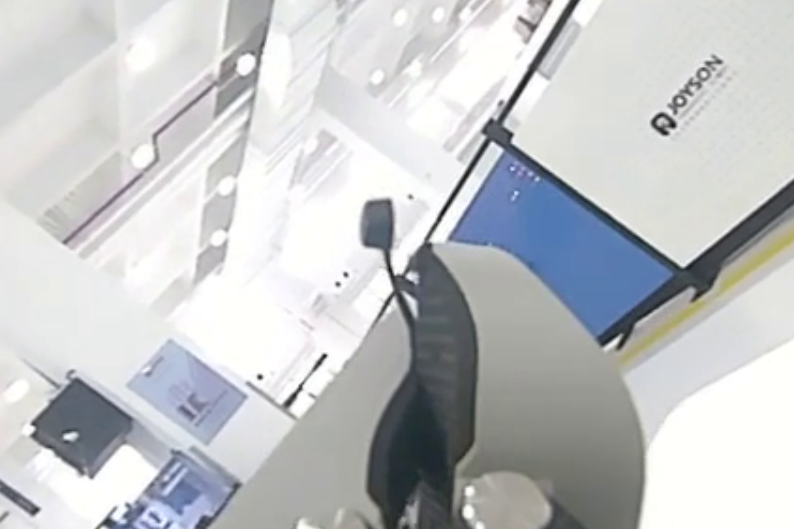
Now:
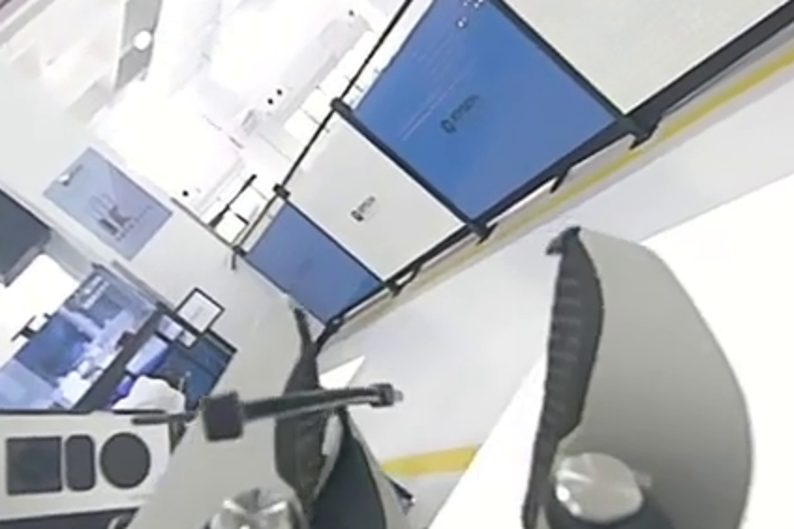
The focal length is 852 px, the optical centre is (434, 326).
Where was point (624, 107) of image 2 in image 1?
[681, 262]
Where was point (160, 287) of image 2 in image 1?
[235, 469]
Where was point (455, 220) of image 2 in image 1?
hidden
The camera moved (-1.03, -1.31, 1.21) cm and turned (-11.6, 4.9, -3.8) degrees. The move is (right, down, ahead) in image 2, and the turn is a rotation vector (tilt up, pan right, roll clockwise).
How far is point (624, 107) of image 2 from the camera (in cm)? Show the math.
Same point in image 1: (681, 262)
Lens distortion: small
With the camera's turn undone = (681, 262) rotated by (11.6, -4.9, 3.8) degrees = (620, 101)
Parallax in y = 101 - 107 = -6 px, too small to triangulate
Depth: about 334.6 cm
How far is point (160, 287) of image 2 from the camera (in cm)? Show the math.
Same point in image 1: (235, 469)
Lens distortion: small
With the camera's turn undone = (235, 469) rotated by (11.6, -4.9, 3.8) degrees = (156, 280)
Parallax in y = 280 - 287 = -7 px, too small to triangulate
Depth: about 647.0 cm
